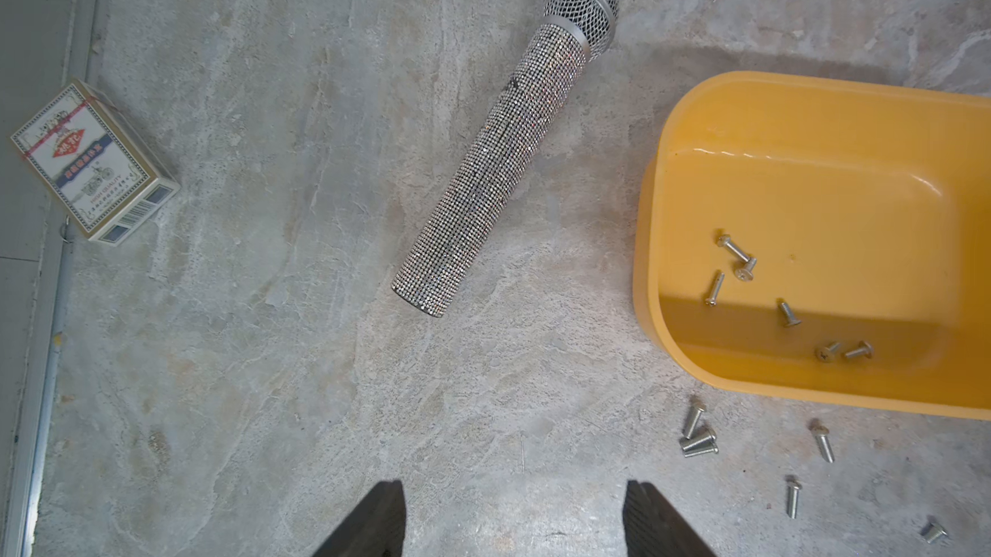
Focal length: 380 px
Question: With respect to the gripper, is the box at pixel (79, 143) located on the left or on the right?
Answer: left

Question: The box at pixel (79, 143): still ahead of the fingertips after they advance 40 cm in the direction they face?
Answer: No.

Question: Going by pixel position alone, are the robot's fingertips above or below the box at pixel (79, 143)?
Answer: Below.

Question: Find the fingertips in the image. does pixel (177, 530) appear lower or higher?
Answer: Lower.

